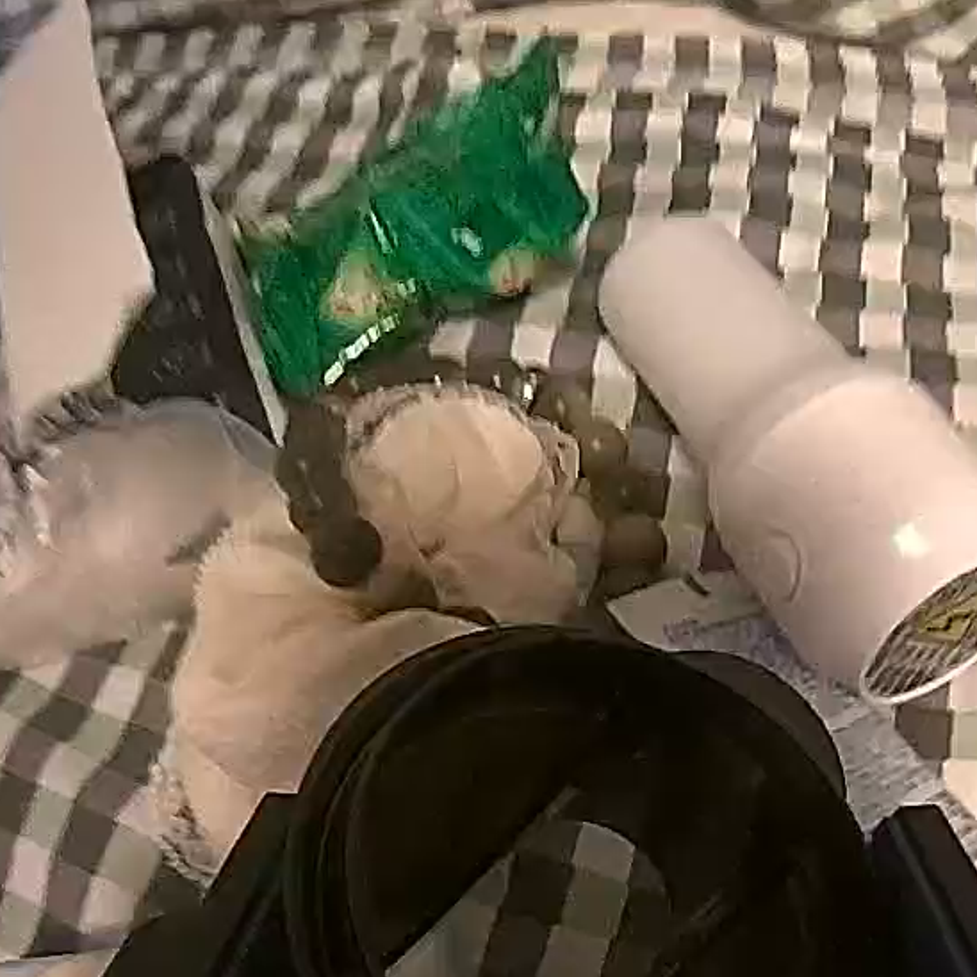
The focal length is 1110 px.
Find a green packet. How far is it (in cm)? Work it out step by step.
Position in the image: (428, 229)
Edge pixels: (258, 339), (566, 145)
Apparent span = √((566 - 258)² + (339 - 145)²) = 364 px
Physical span ≈ 7.5 cm
Distance from the camera = focal length · physical span / apparent span = 1110 · 7.5 / 364 = 22.9 cm
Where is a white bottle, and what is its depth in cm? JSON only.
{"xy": [821, 443], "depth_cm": 16.2}
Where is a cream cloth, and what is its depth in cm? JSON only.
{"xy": [321, 621], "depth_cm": 16.0}
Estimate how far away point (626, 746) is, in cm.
12.5
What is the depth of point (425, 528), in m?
0.178
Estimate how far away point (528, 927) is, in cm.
15.8
